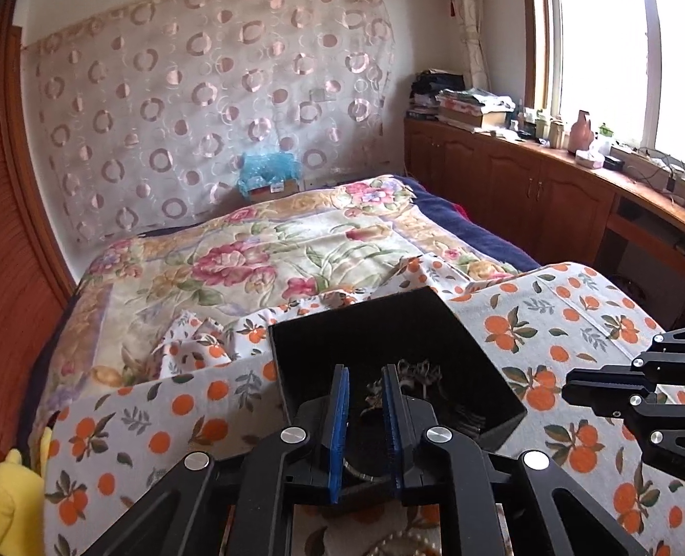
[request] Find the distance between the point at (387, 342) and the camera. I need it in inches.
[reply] 9.5 in
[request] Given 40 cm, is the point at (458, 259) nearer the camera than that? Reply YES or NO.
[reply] NO
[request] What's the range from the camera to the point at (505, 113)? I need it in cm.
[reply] 144.1 cm
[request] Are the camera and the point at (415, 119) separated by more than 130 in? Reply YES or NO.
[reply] NO
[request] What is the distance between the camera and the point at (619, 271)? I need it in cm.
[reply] 115.2 cm
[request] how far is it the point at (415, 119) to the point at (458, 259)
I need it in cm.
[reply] 145.2 cm
